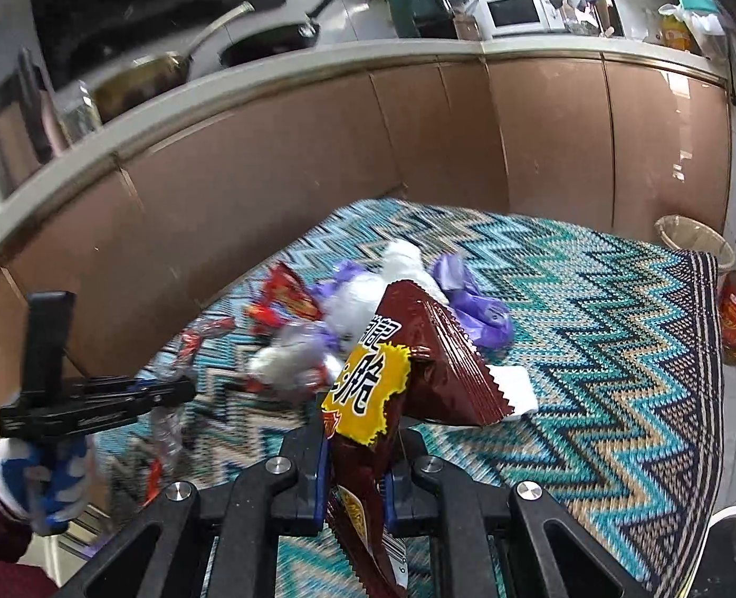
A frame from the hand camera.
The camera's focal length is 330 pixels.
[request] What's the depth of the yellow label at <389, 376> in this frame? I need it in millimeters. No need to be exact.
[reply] 88 mm.
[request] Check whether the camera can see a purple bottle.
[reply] No.
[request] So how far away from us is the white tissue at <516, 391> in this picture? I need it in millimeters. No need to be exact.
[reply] 189 mm.
